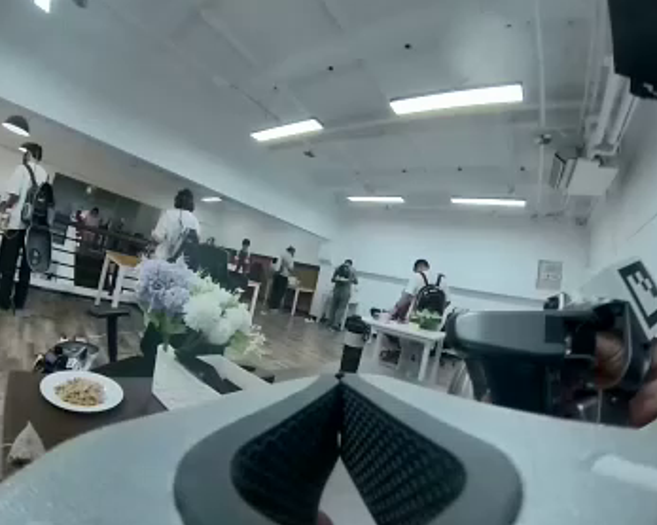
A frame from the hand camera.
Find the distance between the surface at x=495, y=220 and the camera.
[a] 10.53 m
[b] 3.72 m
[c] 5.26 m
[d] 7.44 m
[c] 5.26 m
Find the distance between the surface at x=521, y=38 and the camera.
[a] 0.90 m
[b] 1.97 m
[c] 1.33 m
[b] 1.97 m
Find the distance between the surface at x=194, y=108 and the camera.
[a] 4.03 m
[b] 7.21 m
[a] 4.03 m
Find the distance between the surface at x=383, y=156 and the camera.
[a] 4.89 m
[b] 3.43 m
[a] 4.89 m
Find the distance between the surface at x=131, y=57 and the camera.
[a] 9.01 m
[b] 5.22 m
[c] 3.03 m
[c] 3.03 m
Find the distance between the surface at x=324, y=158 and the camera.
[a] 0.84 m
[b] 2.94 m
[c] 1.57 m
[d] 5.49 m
[d] 5.49 m
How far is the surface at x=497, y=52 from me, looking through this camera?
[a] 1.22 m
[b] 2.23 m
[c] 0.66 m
[b] 2.23 m
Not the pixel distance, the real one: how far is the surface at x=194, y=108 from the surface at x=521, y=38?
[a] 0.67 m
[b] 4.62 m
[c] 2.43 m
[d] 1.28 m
[b] 4.62 m
